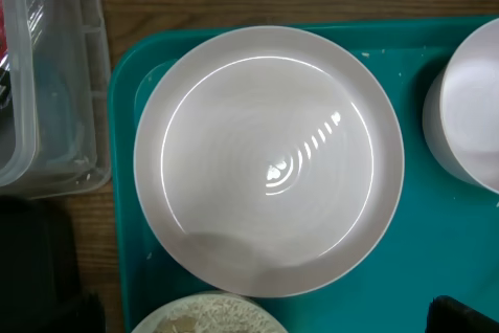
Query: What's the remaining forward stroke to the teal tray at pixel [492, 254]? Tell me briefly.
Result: Something like 0.145 metres.
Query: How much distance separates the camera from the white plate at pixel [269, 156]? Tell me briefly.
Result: 0.251 metres.
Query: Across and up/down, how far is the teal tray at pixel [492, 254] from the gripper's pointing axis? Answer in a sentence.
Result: It's 0.177 metres right and 0.090 metres down in the gripper's frame.
